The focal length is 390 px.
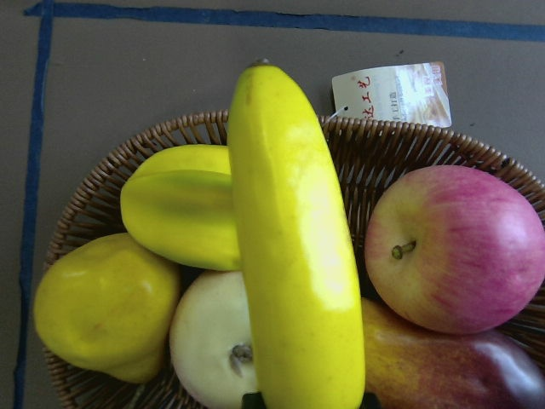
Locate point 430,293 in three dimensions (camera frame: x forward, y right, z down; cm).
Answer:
(17.5, 7.0, 4.0)

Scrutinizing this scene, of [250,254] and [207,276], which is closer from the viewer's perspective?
[250,254]

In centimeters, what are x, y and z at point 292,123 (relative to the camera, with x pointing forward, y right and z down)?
(11.1, 0.5, -2.3)

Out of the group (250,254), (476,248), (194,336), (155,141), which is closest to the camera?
(250,254)

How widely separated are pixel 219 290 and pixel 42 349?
17.4cm

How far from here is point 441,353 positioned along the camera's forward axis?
19.4cm

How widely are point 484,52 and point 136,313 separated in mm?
258

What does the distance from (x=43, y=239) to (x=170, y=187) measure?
0.473ft

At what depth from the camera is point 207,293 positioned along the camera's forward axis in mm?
192

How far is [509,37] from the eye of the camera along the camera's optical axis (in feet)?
0.817

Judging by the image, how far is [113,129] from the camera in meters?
0.273

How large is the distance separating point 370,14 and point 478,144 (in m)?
0.113

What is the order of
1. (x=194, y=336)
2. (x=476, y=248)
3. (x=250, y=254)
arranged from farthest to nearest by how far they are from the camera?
(x=194, y=336) > (x=476, y=248) > (x=250, y=254)

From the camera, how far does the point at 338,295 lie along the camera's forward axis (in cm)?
10.6

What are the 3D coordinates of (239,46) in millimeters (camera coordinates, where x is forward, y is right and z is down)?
(264, -23, -105)

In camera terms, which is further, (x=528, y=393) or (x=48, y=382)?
(x=48, y=382)

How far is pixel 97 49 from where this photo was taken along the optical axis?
273 millimetres

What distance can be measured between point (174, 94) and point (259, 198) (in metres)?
0.187

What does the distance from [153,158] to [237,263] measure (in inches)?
2.92

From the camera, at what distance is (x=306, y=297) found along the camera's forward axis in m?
0.104

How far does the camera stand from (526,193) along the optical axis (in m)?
0.210

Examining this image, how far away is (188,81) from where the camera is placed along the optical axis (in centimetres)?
26.7
